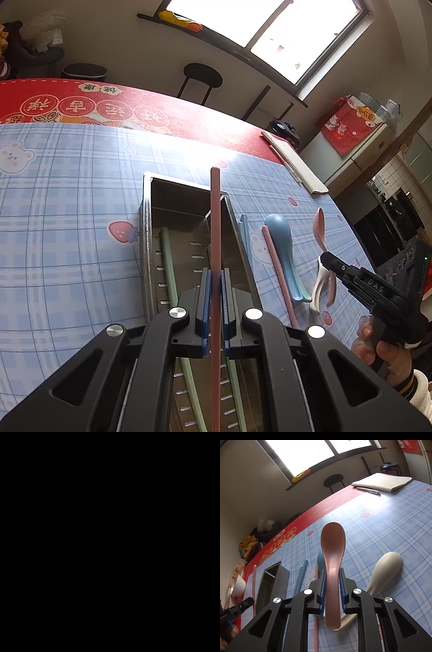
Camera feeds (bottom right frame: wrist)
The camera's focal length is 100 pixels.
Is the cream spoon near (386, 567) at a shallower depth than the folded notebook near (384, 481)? Yep.
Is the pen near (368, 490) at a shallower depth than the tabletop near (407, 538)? Nope.
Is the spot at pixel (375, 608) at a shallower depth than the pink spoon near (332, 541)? Yep.
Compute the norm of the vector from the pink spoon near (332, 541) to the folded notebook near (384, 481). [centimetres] 38
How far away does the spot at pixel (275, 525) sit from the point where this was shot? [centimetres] 104
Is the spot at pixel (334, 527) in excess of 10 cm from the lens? Yep.
